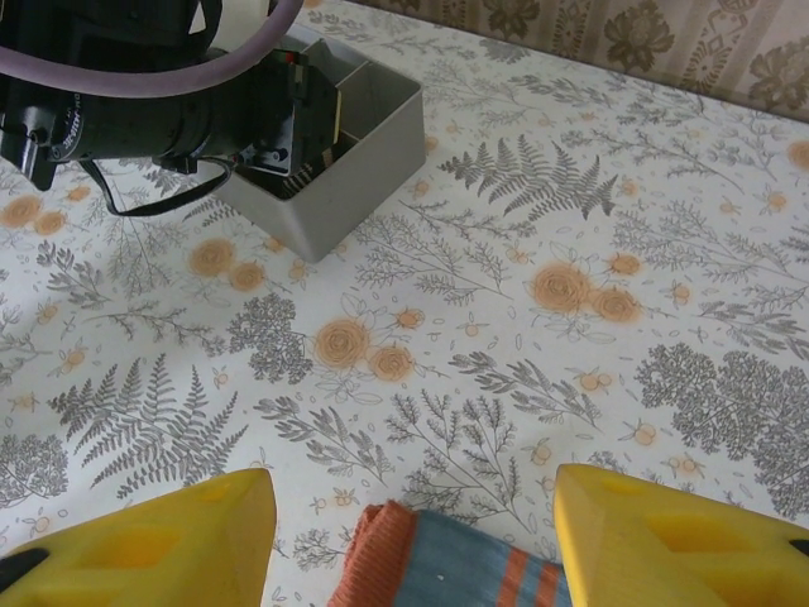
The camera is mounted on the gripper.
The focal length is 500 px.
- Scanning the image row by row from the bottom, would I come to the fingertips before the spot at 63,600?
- No
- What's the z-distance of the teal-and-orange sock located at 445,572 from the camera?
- 282 mm
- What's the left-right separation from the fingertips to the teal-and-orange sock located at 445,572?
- Right 21 mm
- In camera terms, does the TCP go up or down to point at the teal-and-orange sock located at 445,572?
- Down
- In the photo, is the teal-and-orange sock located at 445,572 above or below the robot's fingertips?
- Below
